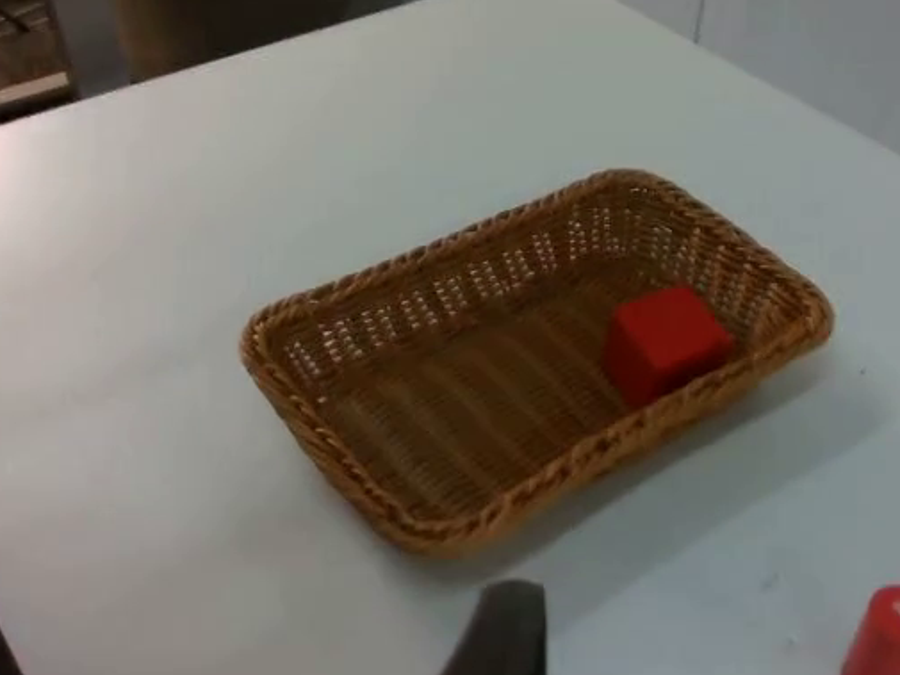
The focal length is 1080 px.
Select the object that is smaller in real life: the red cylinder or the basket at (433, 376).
The red cylinder
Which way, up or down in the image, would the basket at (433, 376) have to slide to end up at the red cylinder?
Down
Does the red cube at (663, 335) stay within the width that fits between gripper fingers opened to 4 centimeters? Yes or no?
No
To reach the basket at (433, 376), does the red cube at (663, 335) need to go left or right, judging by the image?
Left
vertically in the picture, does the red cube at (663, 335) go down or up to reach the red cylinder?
Down
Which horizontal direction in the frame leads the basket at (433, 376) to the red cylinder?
Right
